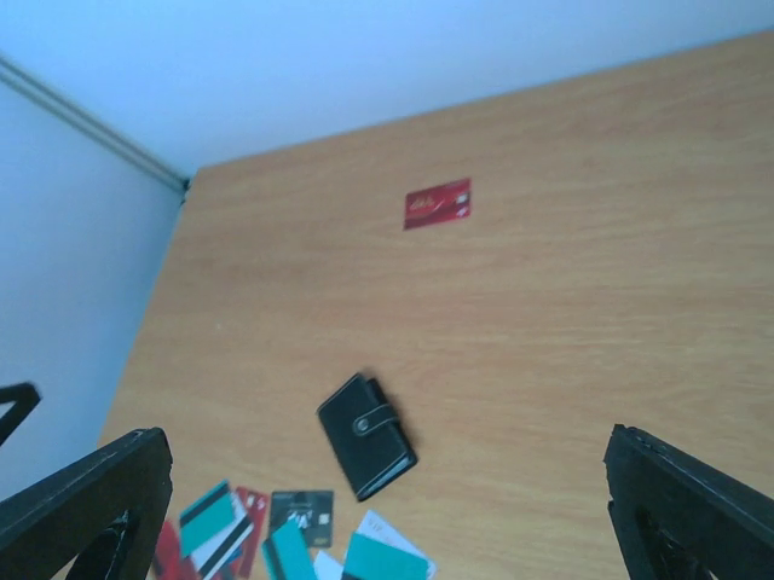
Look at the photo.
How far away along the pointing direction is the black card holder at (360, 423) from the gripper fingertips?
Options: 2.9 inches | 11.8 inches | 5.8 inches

11.8 inches

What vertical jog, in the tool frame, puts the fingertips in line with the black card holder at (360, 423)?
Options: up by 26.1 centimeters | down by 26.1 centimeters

down by 26.1 centimeters

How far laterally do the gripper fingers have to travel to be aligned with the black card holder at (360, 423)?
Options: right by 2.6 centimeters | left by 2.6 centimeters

left by 2.6 centimeters

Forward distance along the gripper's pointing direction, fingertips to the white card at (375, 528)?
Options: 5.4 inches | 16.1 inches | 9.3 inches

9.3 inches

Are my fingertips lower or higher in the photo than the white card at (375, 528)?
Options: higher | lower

higher

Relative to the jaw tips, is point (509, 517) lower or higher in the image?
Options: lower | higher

lower

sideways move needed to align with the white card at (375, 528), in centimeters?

left by 1.1 centimeters

